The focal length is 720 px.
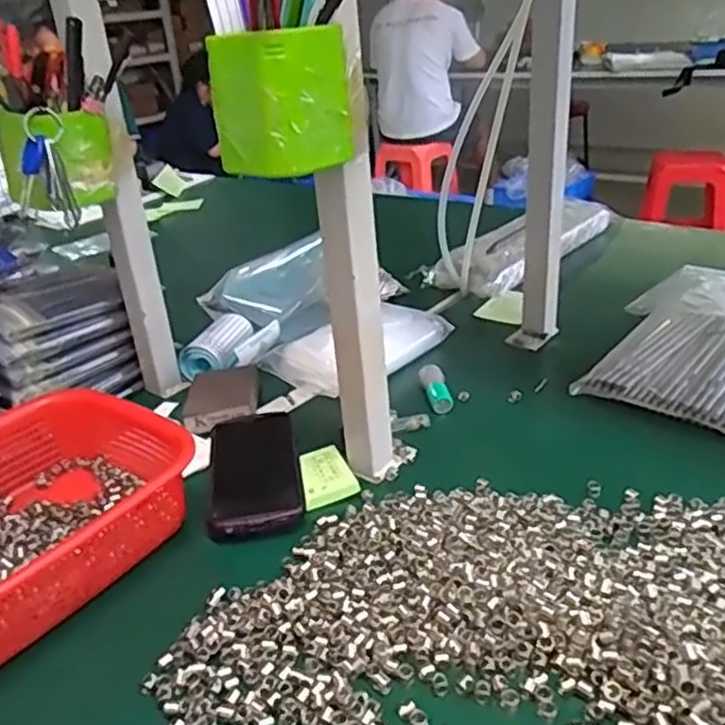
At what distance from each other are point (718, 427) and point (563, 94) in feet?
1.208

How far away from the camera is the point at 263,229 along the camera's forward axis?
2.034m

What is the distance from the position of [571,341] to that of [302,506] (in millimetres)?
426

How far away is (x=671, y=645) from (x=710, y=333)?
46.4cm

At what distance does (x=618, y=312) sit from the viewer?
91.0 centimetres

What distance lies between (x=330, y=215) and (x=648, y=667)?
35.8 cm

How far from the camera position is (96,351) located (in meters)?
0.780

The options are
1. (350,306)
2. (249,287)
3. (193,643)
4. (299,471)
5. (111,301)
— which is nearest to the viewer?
(193,643)

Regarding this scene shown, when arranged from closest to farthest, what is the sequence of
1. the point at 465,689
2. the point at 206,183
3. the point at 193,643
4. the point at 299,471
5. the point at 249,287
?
1. the point at 465,689
2. the point at 193,643
3. the point at 299,471
4. the point at 249,287
5. the point at 206,183

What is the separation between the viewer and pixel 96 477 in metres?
0.651

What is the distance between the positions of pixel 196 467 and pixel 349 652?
0.262 m

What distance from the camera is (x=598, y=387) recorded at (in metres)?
0.734

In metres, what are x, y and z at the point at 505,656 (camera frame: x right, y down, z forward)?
(0.089, 0.182, 0.444)

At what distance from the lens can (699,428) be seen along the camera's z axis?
671 millimetres

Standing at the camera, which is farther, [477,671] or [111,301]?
[111,301]

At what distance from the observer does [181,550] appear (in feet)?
1.876

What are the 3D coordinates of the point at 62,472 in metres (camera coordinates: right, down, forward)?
(-0.280, 0.102, 0.666)

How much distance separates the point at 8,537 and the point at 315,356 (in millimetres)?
363

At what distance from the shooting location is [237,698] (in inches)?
17.03

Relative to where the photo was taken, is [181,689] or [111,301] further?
[111,301]

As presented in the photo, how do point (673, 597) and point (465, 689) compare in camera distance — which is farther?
point (673, 597)

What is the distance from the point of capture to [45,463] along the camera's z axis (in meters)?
0.662

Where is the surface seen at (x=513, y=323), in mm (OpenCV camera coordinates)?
(190, -49, 905)
